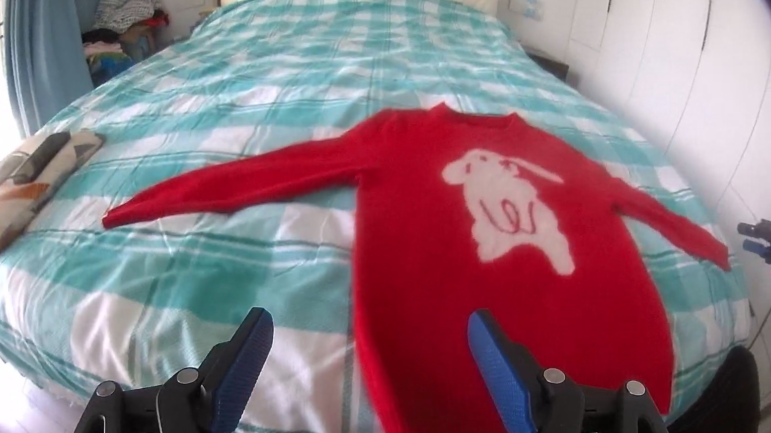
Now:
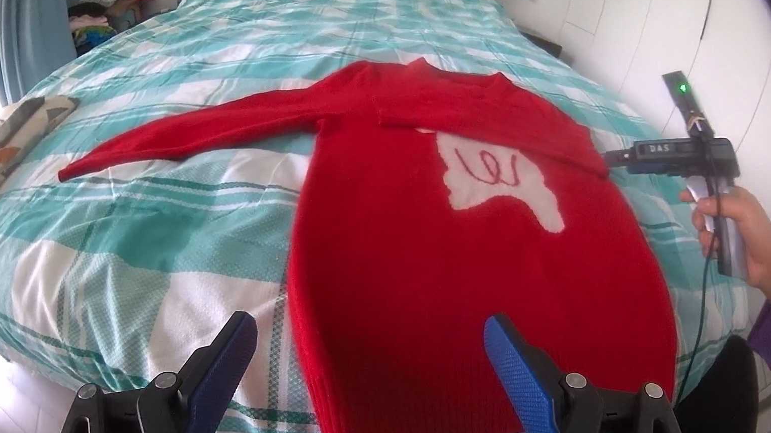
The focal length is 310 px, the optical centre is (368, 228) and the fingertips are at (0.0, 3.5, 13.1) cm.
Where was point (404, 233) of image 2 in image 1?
[443, 286]
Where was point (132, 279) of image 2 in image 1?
[208, 333]
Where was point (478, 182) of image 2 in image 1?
[501, 233]
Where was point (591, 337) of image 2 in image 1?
[597, 363]
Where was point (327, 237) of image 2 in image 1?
[382, 292]
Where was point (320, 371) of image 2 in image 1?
[388, 403]
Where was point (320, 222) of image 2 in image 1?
[374, 279]
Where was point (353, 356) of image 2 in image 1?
[412, 390]
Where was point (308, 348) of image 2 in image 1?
[376, 385]
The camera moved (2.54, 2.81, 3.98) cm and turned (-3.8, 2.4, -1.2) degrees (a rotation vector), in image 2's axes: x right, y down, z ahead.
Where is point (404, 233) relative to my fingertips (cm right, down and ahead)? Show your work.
Match in image 1: (443, 286)
Lens distortion: small
Without the rotation = (443, 286) rotated by (3.8, -2.4, 1.2) degrees = (428, 266)
Shift in y = 266 - 233 = 33 px
Pixels from centre = 266 - 228 = 38 px
Depth = (focal length · move down - pixels from centre · move ahead) / shift = (310 · 2.81 - 38 · 3.98) / 33 = (871.1 - 151.24) / 33 = 719.86 / 33 = 21.8 cm
Right of the camera = (x - centre x) · depth / focal length = (404 - 368) · 21.8 / 310 = 2.5 cm
Down from the camera = (y - centre y) · depth / focal length = (233 - 228) · 21.8 / 310 = 0.4 cm
From the fingertips = (right, down, depth) - fingertips = (2.5, 0.4, 21.8) - (0.0, 3.5, 13.1) = (2.5, -3.1, 8.7) cm
Between the fingers? no
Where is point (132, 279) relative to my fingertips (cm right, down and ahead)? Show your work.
Match in image 1: (208, 333)
Lens distortion: too large to triangulate
Depth ≈ 15.3 cm
Right of the camera ≈ -15.1 cm
Down from the camera ≈ 3.2 cm
From the fingertips = (right, down, depth) - fingertips = (-15.1, 3.2, 15.3) - (0.0, 3.5, 13.1) = (-15.1, -0.3, 2.2) cm
Between the fingers? no
